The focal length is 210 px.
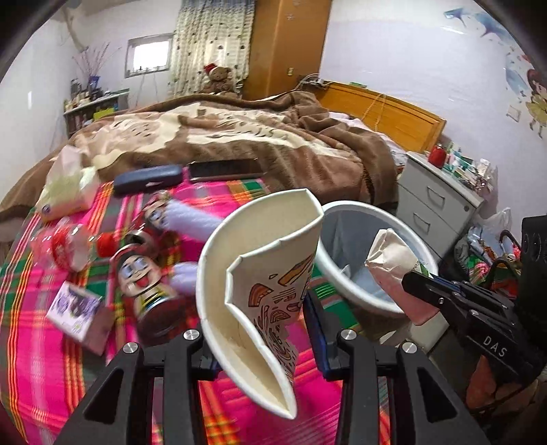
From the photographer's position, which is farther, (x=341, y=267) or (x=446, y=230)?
(x=446, y=230)

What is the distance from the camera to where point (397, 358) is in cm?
6.2

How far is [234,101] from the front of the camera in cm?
125.2

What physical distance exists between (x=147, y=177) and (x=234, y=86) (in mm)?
2365

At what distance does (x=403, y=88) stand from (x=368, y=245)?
4.321 ft

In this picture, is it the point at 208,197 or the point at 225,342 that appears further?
the point at 208,197

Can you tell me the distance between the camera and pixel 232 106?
1.267 metres

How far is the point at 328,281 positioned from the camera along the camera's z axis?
24.7cm

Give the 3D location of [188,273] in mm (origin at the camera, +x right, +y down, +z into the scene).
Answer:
(-77, 31, 185)

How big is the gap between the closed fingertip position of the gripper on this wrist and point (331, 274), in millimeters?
133

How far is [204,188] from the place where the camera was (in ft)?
1.169

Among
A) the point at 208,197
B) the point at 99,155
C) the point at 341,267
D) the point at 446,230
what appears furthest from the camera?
the point at 446,230

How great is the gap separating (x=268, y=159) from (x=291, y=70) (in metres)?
1.624

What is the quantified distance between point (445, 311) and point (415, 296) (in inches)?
1.24

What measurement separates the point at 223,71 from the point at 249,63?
1.041 ft

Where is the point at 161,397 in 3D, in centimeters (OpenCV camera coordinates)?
(-9.4, 13.3, 12.3)

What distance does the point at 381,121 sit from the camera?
3.610ft

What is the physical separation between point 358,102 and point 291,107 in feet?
1.675

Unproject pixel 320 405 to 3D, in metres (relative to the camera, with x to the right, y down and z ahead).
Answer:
(0.043, 0.145, 0.139)

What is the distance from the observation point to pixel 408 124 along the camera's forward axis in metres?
0.935

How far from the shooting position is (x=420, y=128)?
871 millimetres

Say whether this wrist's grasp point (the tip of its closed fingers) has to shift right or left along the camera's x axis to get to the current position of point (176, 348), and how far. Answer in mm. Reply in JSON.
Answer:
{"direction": "left", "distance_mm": 36}

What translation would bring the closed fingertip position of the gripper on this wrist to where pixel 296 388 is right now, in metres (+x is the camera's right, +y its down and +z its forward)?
(0.022, 0.094, 0.021)

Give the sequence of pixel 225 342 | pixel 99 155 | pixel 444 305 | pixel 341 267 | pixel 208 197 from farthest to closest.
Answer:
pixel 99 155 > pixel 341 267 > pixel 208 197 > pixel 444 305 > pixel 225 342

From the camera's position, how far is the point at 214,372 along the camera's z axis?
0.210 feet

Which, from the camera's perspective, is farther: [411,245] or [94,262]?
[411,245]

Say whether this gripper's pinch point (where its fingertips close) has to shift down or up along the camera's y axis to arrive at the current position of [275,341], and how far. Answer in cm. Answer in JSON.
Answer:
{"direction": "down", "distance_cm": 1.9}
